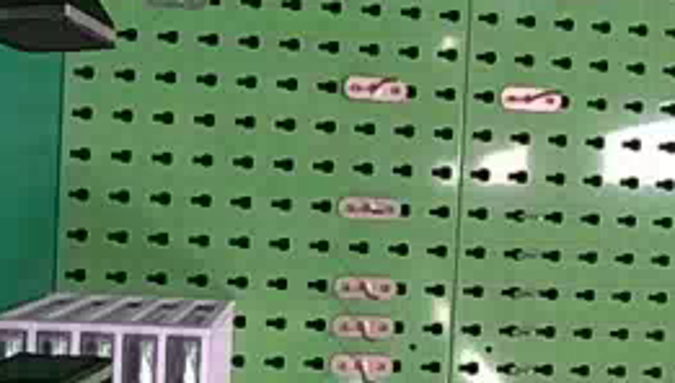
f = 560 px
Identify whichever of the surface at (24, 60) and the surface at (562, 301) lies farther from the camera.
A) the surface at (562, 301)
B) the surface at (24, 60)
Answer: A
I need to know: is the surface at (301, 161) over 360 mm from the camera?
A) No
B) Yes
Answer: B
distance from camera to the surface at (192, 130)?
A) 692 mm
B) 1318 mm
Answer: A
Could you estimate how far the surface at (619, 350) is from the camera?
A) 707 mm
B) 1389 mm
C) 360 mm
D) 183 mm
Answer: A
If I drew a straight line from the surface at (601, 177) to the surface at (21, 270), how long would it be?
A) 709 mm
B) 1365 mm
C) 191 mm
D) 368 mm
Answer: A
